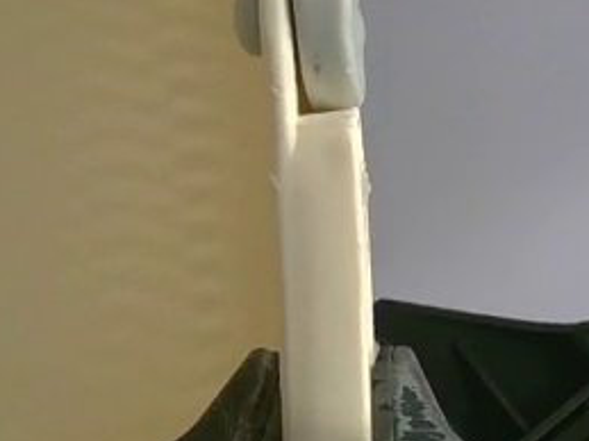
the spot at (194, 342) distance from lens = 0.196 meters
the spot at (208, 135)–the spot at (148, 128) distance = 0.013 meters
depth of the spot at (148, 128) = 0.205 meters
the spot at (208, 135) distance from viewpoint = 0.201 meters
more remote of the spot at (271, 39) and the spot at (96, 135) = the spot at (96, 135)
